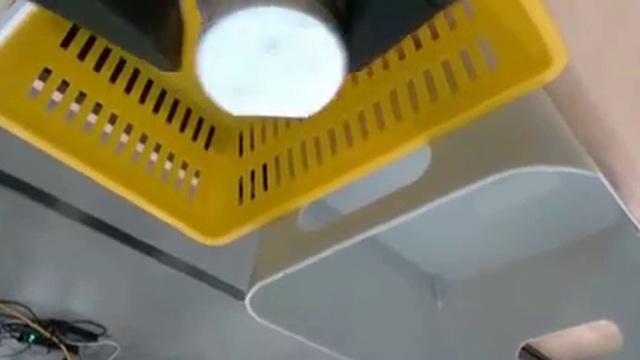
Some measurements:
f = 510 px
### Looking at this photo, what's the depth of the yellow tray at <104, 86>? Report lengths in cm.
19.0

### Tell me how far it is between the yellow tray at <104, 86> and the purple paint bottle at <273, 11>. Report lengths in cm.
13.4

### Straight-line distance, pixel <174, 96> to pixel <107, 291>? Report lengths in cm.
220.4

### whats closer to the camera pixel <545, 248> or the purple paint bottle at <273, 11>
purple paint bottle at <273, 11>

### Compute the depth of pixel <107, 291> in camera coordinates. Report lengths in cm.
218.6

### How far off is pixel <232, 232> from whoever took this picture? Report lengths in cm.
20.5

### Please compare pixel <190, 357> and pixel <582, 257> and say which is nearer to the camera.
pixel <582, 257>

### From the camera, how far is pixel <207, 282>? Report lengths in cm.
211.6

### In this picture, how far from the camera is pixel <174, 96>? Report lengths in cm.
21.6

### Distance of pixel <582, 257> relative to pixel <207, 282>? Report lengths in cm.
195.3

